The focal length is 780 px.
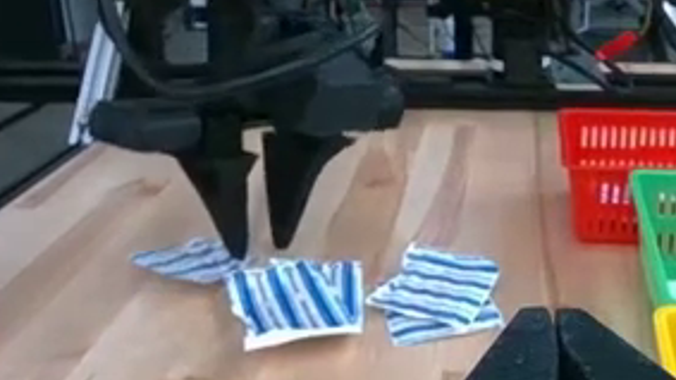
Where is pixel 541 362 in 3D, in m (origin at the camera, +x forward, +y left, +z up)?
(0.084, -0.022, -0.019)

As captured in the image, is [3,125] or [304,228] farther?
[3,125]

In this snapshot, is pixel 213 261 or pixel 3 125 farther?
pixel 3 125

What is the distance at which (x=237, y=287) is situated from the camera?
17.59 inches

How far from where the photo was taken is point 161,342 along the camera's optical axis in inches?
16.32

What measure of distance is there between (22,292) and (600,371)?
44.3 centimetres

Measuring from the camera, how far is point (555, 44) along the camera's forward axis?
0.755 metres

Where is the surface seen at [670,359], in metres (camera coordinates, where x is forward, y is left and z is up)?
(0.272, -0.123, -0.063)

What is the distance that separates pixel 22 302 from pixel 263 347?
147mm

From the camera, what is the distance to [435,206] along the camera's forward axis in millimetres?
542

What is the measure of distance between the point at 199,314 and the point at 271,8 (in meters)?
0.167

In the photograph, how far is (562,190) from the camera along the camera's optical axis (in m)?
0.554

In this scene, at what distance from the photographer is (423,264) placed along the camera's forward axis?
45.5cm

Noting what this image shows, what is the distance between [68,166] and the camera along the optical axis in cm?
66.3

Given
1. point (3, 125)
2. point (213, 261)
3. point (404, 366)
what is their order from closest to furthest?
point (404, 366)
point (213, 261)
point (3, 125)

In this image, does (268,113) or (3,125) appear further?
(3,125)

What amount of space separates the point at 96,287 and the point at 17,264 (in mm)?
64

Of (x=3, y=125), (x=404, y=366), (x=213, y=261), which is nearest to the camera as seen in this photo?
(x=404, y=366)

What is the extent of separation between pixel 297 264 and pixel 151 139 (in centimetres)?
11.0

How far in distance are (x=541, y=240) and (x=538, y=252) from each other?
16 mm

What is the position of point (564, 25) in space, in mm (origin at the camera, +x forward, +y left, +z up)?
(740, -221, 162)

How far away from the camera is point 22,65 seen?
0.873 m

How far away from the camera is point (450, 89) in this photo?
75.0 cm
